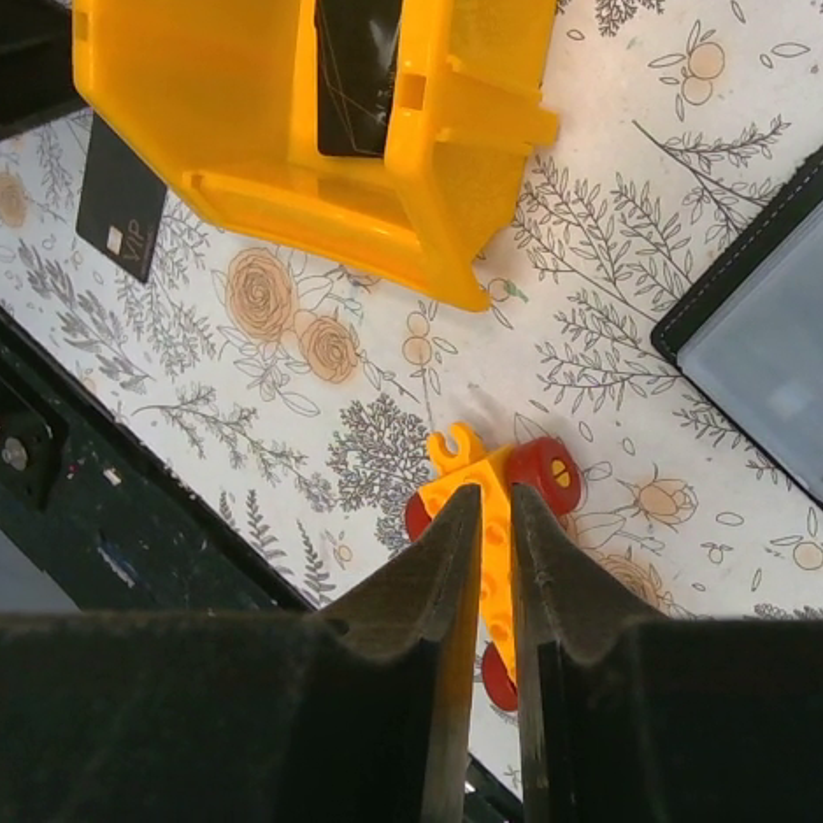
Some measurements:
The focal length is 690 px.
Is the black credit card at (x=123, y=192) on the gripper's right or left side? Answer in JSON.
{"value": "left"}
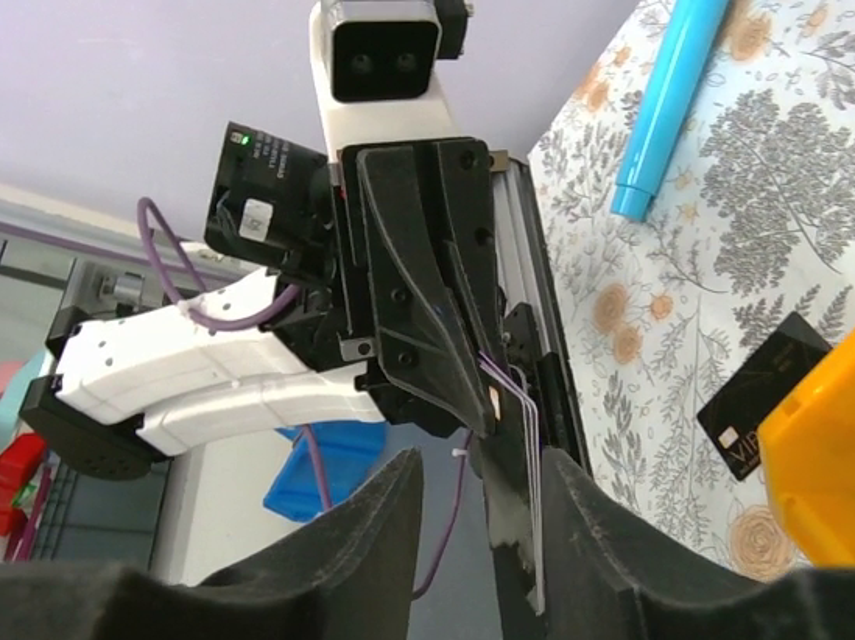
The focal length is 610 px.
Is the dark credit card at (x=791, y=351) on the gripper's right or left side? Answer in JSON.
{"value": "right"}
